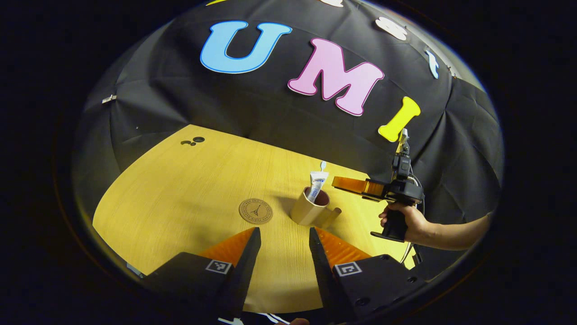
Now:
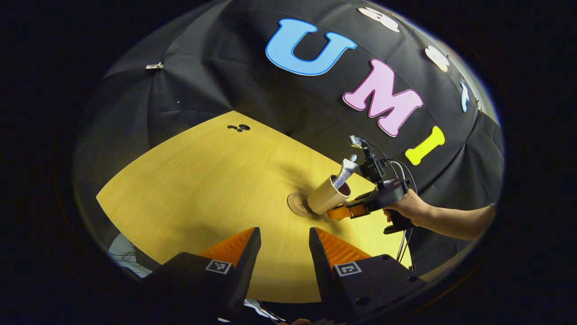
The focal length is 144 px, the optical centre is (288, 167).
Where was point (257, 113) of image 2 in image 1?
[211, 122]
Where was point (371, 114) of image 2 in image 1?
[326, 97]
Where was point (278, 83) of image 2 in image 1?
[221, 88]
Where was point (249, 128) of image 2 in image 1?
[203, 139]
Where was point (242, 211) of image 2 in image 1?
[193, 226]
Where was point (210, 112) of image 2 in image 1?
[168, 130]
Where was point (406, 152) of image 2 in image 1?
[379, 130]
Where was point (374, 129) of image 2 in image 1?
[334, 112]
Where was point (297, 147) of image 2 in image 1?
[255, 148]
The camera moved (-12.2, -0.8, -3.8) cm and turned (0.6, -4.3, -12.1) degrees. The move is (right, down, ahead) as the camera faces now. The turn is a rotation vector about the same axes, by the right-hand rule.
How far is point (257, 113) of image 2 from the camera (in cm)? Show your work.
Match in image 1: (211, 122)
Lens distortion: too large to triangulate
Depth ≈ 67.5 cm
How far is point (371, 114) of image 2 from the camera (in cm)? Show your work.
Match in image 1: (326, 97)
Lens distortion: too large to triangulate
Depth ≈ 54.9 cm
